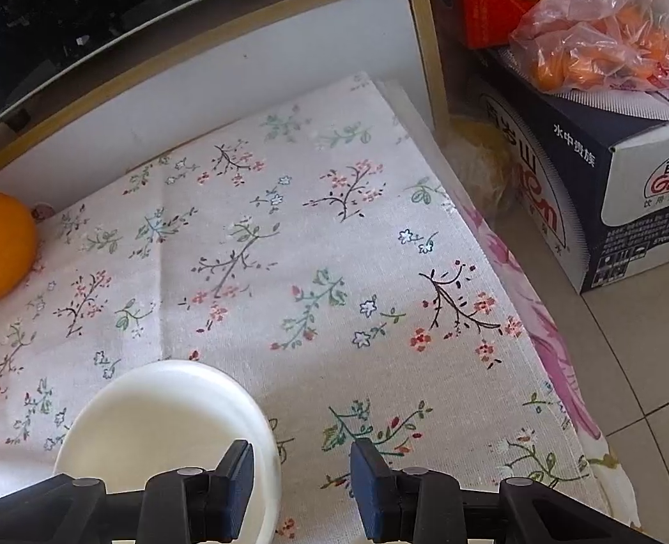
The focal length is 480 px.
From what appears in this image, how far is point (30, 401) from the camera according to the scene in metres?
0.263

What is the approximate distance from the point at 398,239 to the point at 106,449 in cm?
18.1

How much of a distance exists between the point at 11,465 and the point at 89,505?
240mm

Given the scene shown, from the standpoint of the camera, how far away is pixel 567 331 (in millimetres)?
528

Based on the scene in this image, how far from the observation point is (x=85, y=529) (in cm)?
6.1

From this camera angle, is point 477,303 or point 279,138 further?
point 279,138

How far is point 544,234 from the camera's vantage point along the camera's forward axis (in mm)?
595

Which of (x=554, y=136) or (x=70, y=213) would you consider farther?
(x=554, y=136)

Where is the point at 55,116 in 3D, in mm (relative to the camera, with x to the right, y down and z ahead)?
(-235, -143, 347)

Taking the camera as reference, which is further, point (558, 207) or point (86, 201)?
point (558, 207)

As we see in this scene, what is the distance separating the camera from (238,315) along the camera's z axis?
0.259 meters

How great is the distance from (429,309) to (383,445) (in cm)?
7.0

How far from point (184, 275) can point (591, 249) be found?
427mm

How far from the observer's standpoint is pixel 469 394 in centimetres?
19.9

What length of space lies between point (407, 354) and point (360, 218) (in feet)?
0.297

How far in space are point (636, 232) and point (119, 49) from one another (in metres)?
0.562

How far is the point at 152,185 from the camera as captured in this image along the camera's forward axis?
0.358m

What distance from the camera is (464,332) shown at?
215 mm

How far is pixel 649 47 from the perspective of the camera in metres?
0.363

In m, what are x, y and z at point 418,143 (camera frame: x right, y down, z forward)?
(0.056, -0.086, 0.307)

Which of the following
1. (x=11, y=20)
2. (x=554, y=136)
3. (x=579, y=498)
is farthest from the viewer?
(x=554, y=136)

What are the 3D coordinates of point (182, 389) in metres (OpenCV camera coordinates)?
(-0.057, 0.043, 0.168)

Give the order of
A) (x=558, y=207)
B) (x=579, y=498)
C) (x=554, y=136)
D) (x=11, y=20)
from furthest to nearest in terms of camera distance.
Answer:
(x=558, y=207) > (x=554, y=136) > (x=11, y=20) > (x=579, y=498)
